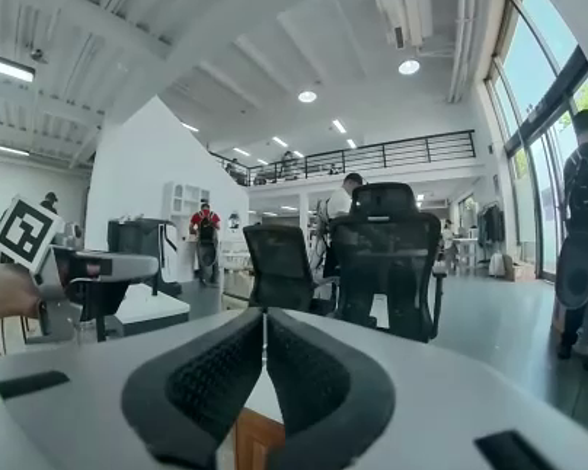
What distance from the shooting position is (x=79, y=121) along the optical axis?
1962 millimetres

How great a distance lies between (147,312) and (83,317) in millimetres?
1027

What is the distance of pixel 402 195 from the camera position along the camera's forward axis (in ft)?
3.175

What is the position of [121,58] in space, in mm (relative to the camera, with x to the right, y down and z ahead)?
(-1670, -1690, 1337)

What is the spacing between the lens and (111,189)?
2.401 m

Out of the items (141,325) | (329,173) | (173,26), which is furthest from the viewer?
(329,173)

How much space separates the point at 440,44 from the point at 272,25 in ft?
12.463

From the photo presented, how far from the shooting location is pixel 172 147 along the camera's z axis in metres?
3.662

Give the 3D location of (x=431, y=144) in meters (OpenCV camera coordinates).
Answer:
(3.631, -2.206, 5.015)

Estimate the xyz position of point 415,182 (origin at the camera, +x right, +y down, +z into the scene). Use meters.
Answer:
(3.145, -1.257, 5.268)

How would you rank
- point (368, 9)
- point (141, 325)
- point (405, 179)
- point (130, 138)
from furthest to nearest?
point (405, 179) → point (368, 9) → point (130, 138) → point (141, 325)

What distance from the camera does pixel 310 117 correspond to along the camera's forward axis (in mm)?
6167

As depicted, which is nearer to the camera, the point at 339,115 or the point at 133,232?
the point at 133,232

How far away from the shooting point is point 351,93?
17.934 feet

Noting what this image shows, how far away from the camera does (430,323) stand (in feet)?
3.177

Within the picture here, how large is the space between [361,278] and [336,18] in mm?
5363

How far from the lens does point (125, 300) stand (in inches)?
43.87

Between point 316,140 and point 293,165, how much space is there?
42.71 inches

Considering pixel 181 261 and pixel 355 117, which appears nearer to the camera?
pixel 181 261

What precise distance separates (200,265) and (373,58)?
6.338m

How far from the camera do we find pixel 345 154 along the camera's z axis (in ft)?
19.802

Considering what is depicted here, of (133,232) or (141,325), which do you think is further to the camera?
(133,232)

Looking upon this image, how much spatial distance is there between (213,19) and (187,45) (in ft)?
1.125
